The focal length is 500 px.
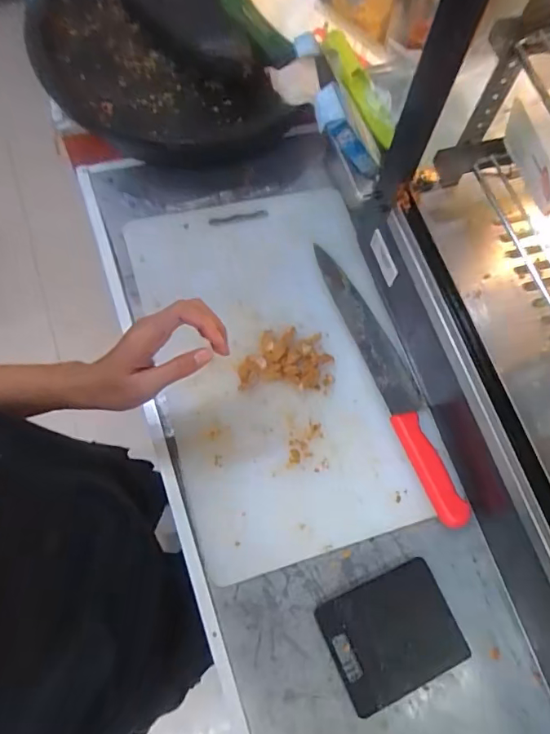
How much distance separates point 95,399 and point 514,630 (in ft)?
1.534

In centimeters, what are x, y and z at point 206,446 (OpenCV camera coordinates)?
(-7.2, 8.4, 53.0)

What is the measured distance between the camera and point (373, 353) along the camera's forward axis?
580 millimetres

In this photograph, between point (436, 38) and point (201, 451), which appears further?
point (201, 451)

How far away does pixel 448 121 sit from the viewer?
484 millimetres

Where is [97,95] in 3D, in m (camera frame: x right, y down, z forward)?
(-0.207, -0.317, 0.627)

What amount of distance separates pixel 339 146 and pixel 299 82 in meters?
0.071

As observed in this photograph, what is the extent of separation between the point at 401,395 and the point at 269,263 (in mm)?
231

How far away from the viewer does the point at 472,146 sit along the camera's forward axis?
1.599ft

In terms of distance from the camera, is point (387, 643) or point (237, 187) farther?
point (237, 187)

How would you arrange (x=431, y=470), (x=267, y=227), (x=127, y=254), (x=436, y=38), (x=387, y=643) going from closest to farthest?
(x=436, y=38), (x=387, y=643), (x=431, y=470), (x=127, y=254), (x=267, y=227)

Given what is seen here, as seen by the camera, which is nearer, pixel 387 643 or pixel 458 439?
pixel 387 643

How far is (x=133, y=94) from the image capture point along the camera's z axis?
637 millimetres

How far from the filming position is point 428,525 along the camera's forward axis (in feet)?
1.688

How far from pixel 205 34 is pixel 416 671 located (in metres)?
0.725

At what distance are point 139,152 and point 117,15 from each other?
0.201 m

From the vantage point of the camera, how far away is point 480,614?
19.46 inches

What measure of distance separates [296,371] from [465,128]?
28.7cm

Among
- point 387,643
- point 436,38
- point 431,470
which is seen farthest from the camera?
point 431,470

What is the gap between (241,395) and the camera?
1.784ft

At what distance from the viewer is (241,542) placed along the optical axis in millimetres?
499

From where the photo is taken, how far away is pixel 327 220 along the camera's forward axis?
65.3 cm

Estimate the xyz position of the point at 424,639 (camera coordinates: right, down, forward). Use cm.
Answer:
(14.4, 26.3, 46.0)
